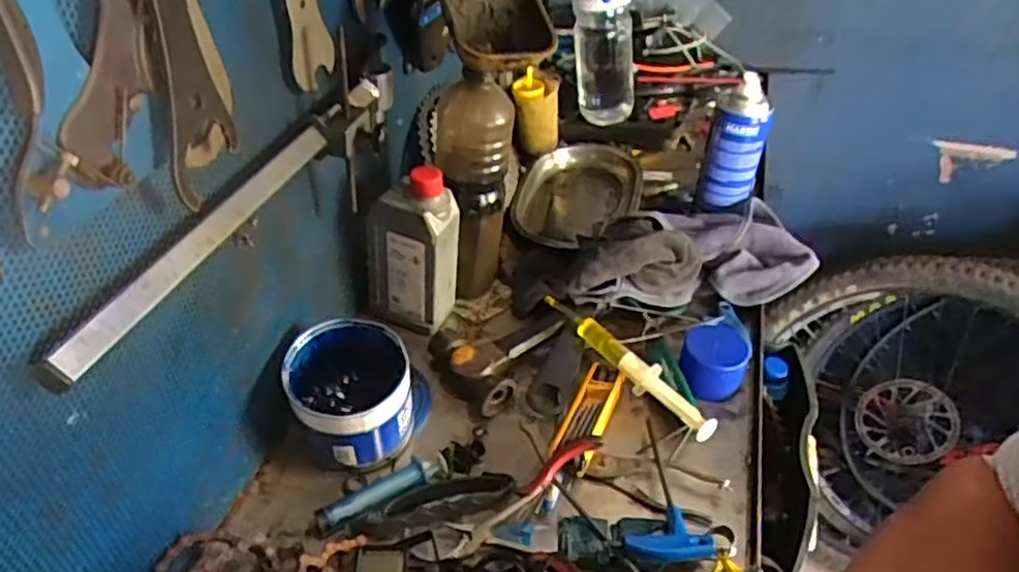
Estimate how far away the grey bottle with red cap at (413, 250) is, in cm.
70.3
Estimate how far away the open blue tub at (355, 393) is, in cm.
61.1
